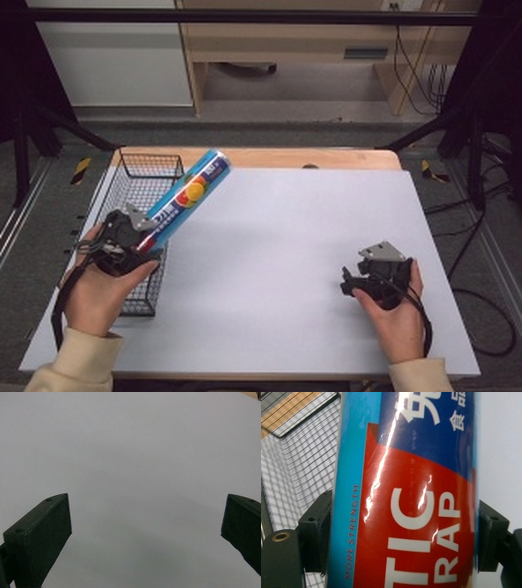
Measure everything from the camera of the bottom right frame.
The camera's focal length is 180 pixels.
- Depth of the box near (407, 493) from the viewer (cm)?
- Maybe 5.9 centimeters.
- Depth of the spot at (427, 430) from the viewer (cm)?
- Maybe 6.1 centimeters.
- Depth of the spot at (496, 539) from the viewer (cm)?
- Maybe 7.6 centimeters.
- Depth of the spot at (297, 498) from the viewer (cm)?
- Maybe 28.2 centimeters.
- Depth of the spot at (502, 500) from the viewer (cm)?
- Maybe 21.2 centimeters.
